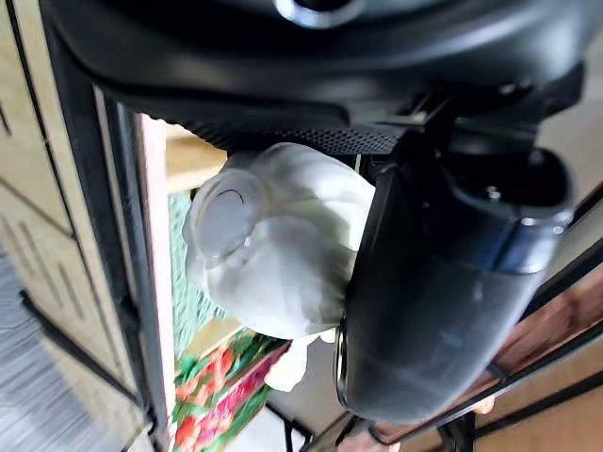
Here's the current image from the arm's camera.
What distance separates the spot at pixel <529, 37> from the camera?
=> 3.8 cm
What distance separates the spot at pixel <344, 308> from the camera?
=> 7.2 cm
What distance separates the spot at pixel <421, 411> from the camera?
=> 6.7 cm
